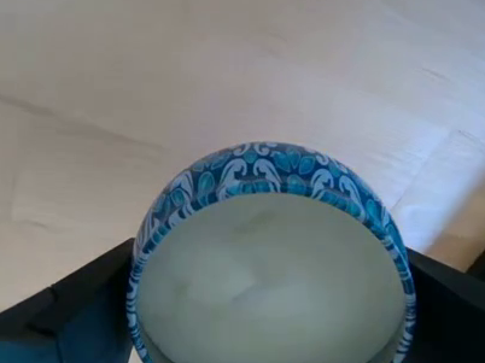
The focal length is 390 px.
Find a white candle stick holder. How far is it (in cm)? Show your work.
Position in the image: (273, 300)
Edges: (130, 275), (410, 275)
Apparent size = 410 − 130 = 280 px
Real size ≈ 5.6 cm
Depth = focal length × real size / apparent size = 390 × 5.6 / 280 = 7.8 cm
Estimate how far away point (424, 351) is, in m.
0.083
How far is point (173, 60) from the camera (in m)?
0.133
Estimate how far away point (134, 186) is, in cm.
15.5
